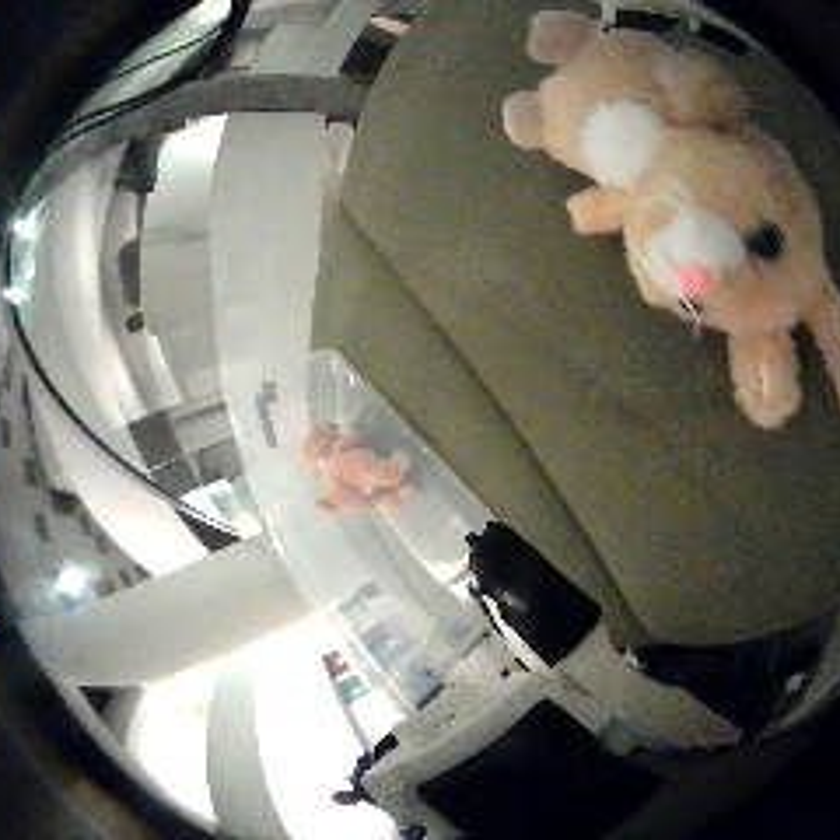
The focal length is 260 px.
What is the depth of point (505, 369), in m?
0.20
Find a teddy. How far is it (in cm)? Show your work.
Location: (355, 477)
Edges: (309, 467), (407, 467)
Span in the image = 407 - 309 = 98 px
Actual span: about 9.2 cm
Distance = focal length * actual span / span in the image = 260 * 9.2 / 98 = 24.4 cm
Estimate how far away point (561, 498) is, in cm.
20.0
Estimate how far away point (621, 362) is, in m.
0.14
